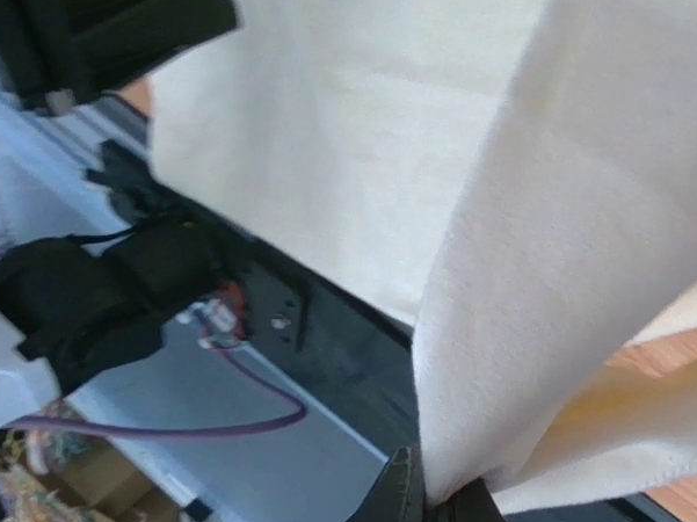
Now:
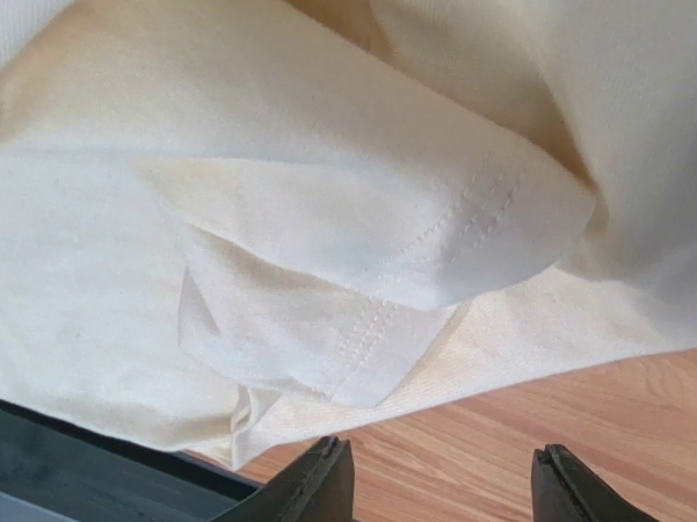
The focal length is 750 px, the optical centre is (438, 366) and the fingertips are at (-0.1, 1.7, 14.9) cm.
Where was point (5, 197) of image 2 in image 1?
[470, 127]
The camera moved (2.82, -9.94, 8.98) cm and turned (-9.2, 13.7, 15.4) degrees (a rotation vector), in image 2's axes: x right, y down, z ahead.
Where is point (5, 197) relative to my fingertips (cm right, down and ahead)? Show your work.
Match in image 1: (470, 127)
Lens distortion: small
With the camera's turn undone = (470, 127) rotated by (9.2, -13.7, -15.4) degrees = (197, 3)
Parallax in y = 3 − 197 = -194 px
Pixels from centre = 3 − 366 = -363 px
Depth = (focal length × move down − pixels from centre × move ahead) ÷ parallax = (750 × (-9.94) − (-363) × 8.98) ÷ (-194) = (-7455 − (-3259.74)) ÷ (-194) = -4195.26 ÷ (-194) = 21.6 cm
Right of the camera = (x − centre x) × depth ÷ focal length = (5 − 438) × 21.6 ÷ 750 = -12.5 cm
Down from the camera = (y − centre y) × depth ÷ focal length = (197 − 366) × 21.6 ÷ 750 = -4.9 cm
From the fingertips = (right, down, depth) − fingertips = (-12.5, -4.9, 21.6) − (-0.1, 1.7, 14.9) = (-12.4, -6.6, 6.7) cm
Would the fingertips close on that exact spot? no
